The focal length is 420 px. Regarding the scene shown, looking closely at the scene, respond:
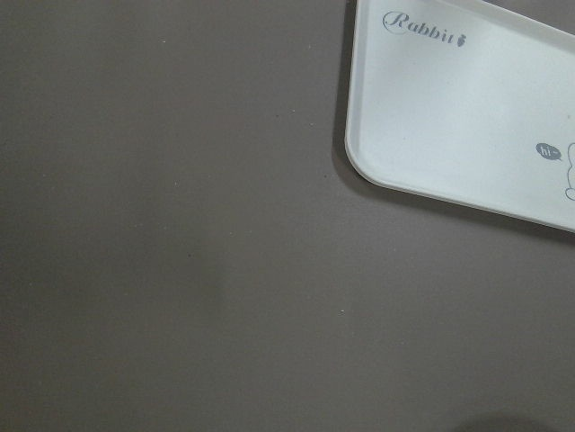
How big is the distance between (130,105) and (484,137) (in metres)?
0.299

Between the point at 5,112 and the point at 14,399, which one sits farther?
the point at 5,112

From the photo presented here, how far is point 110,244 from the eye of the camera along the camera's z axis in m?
0.264

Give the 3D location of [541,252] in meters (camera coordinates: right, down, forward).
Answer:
(0.215, 0.029, 0.355)

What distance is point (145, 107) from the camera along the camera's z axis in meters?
0.299

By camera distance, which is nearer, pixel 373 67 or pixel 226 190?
pixel 226 190

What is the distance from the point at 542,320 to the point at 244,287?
0.792 feet

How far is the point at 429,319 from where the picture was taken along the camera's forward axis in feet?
1.008

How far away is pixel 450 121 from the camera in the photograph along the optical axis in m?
0.371

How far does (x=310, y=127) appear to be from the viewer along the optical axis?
331mm

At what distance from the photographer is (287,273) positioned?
0.290 meters

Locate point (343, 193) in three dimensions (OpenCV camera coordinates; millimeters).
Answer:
(43, -19, 320)

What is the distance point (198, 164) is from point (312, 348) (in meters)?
0.149

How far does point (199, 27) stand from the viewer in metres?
0.332

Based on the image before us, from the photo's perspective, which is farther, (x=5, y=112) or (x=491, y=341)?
(x=491, y=341)

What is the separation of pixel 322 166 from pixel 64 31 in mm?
211

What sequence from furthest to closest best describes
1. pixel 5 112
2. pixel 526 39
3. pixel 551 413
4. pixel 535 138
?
1. pixel 526 39
2. pixel 535 138
3. pixel 551 413
4. pixel 5 112

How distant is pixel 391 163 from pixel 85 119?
0.229m

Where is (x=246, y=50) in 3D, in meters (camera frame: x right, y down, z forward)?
(-0.033, -0.135, 0.337)

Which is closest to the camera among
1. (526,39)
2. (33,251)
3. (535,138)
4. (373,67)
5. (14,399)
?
(14,399)

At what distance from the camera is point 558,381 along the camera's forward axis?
1.051 ft

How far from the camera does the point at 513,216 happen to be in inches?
13.78

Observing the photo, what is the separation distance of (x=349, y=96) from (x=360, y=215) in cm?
10.0
